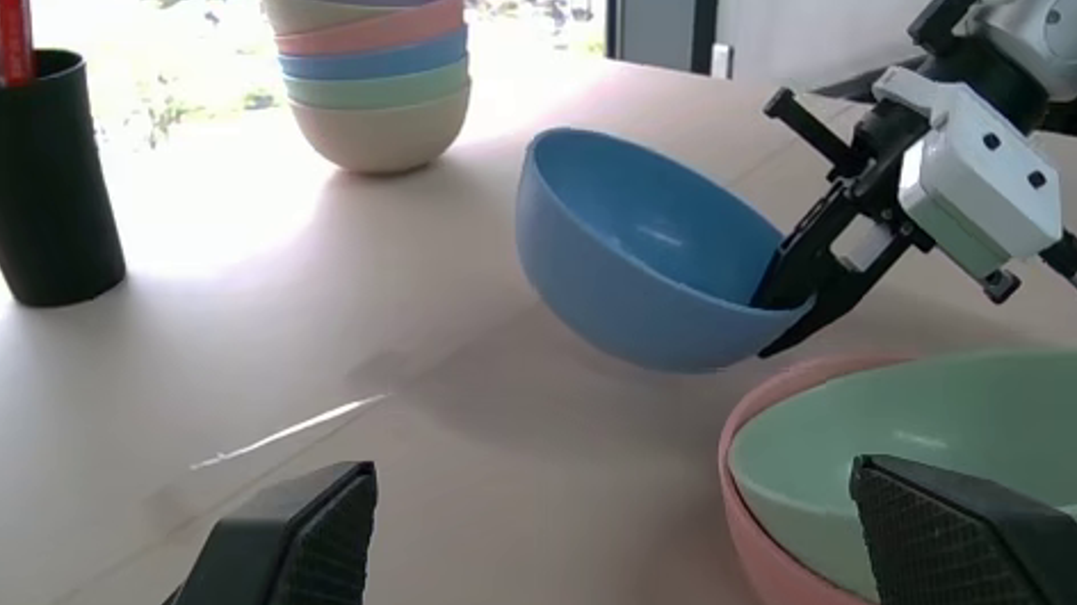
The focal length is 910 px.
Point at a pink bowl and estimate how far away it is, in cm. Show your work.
Position in the image: (405, 28)
Endpoints: (283, 54), (461, 11)
Apparent span = sqrt((461 - 283)^2 + (54 - 11)^2) = 183 px
Actual span: about 11.4 cm
Distance = focal length * actual span / apparent span = 910 * 11.4 / 183 = 56.7 cm
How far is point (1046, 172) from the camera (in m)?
0.267
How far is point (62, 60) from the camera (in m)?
0.451
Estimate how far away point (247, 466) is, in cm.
36.1
